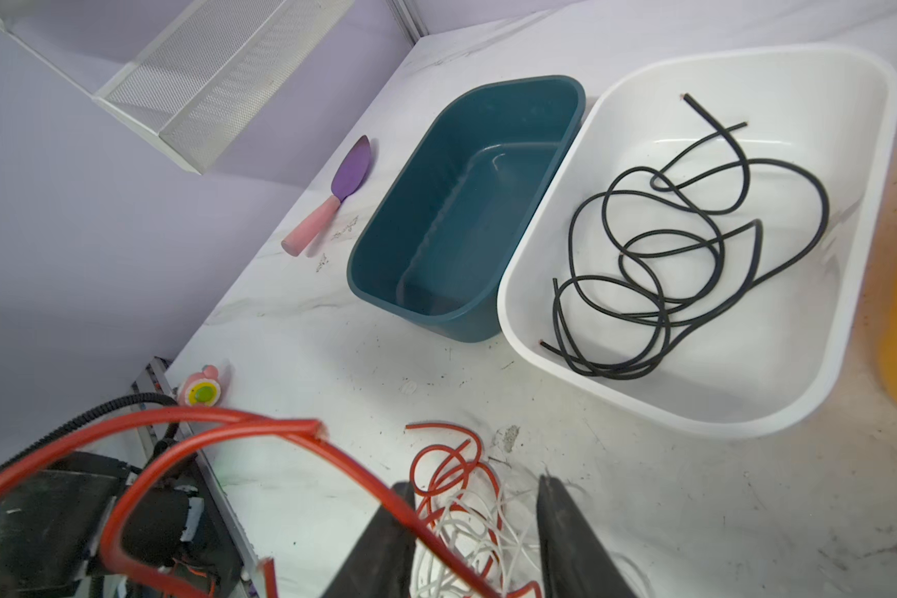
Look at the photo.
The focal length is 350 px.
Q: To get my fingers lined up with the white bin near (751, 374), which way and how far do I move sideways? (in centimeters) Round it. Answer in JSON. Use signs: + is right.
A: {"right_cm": 16}
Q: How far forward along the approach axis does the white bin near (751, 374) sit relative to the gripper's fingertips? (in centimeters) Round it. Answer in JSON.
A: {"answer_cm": 10}
